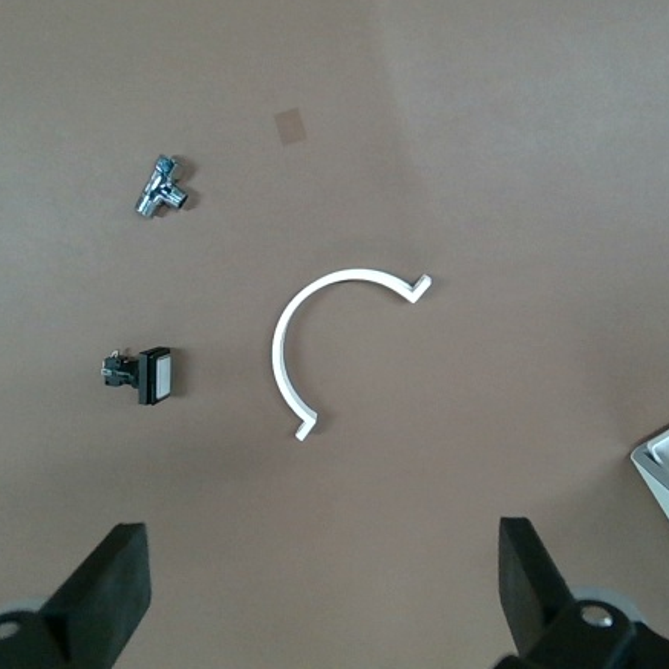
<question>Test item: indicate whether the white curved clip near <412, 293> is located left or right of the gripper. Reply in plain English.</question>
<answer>In the photo, the white curved clip near <412, 293> is found to the right of the gripper.</answer>
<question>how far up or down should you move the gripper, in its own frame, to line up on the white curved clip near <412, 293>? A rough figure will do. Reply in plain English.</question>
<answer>In the eye-in-hand camera, the up/down gap between the gripper's aim and the white curved clip near <412, 293> is 42 millimeters up.</answer>
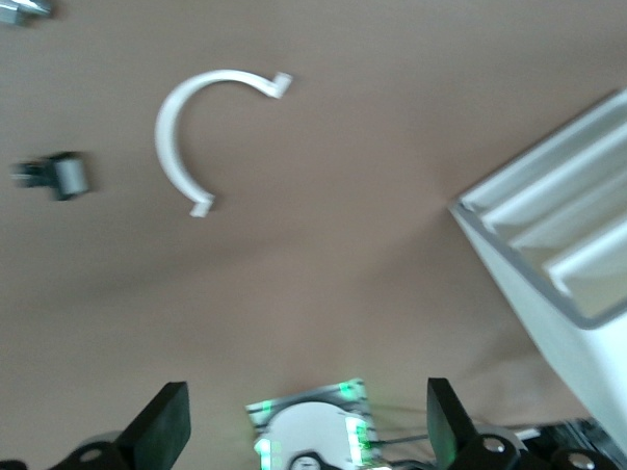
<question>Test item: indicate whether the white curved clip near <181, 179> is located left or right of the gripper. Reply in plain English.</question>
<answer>In the photo, the white curved clip near <181, 179> is found to the left of the gripper.</answer>
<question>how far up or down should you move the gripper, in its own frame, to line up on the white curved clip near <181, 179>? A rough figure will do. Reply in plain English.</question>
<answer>In the eye-in-hand camera, the up/down gap between the gripper's aim and the white curved clip near <181, 179> is 101 millimeters up.</answer>
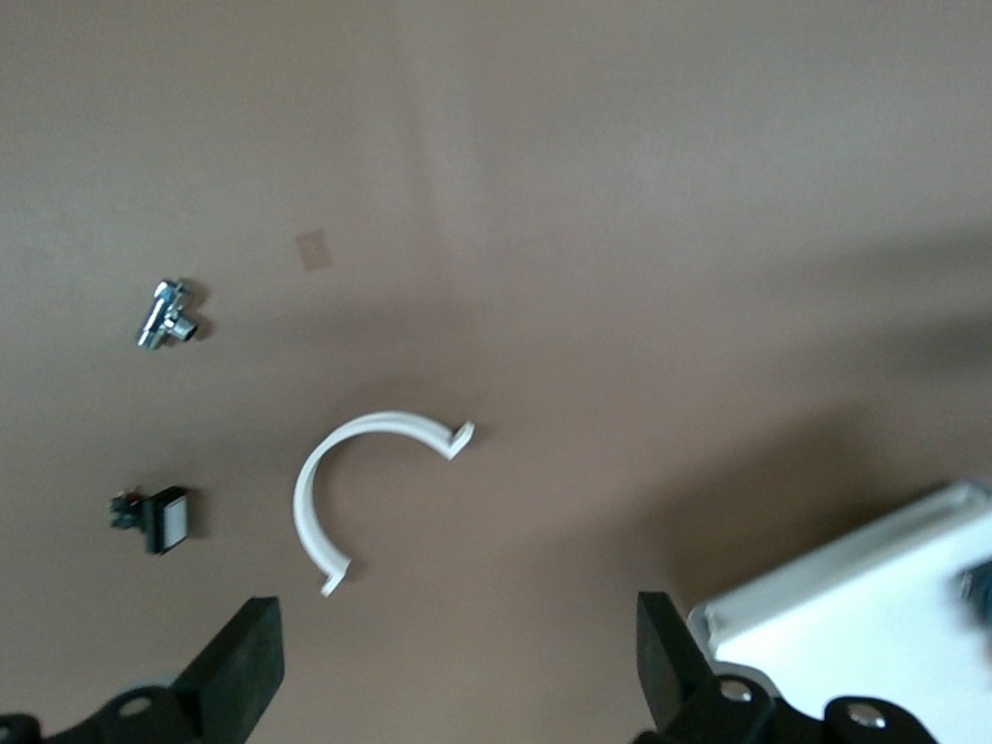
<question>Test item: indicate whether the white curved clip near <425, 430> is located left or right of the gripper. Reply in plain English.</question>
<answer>In the photo, the white curved clip near <425, 430> is found to the left of the gripper.</answer>
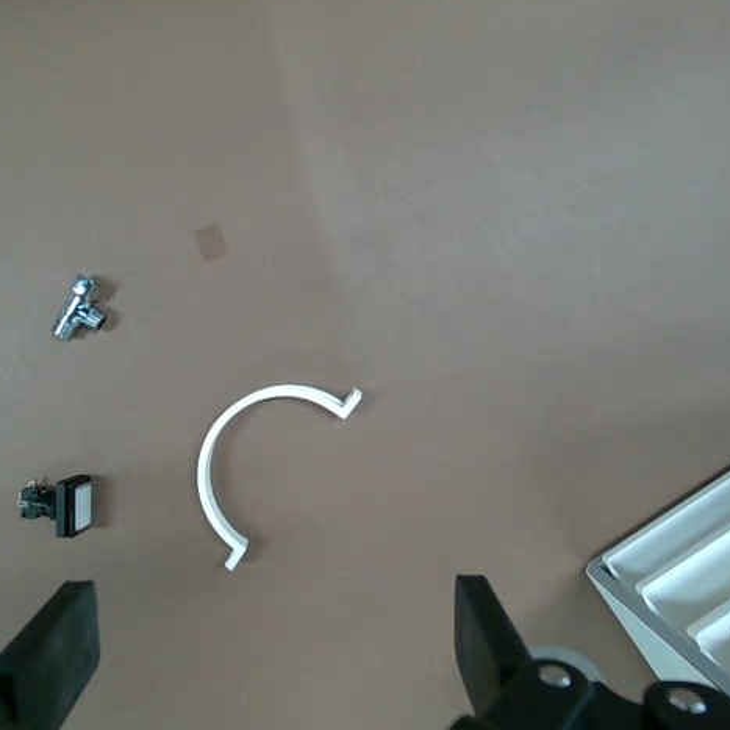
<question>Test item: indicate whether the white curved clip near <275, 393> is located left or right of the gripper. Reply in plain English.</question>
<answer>In the photo, the white curved clip near <275, 393> is found to the left of the gripper.</answer>
